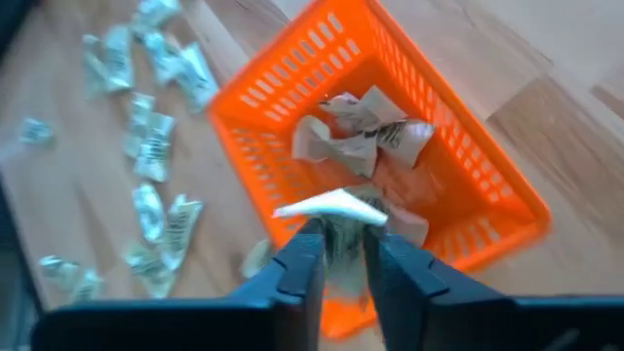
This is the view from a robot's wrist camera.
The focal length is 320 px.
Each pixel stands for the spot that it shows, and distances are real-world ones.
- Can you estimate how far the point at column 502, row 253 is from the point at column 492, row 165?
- approx 36 mm
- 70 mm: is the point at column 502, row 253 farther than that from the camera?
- Yes.
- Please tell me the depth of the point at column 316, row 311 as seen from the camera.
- Around 80 mm.
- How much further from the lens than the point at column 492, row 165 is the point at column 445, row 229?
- 51 mm more distance.
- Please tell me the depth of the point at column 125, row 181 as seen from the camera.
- Its depth is about 309 mm.
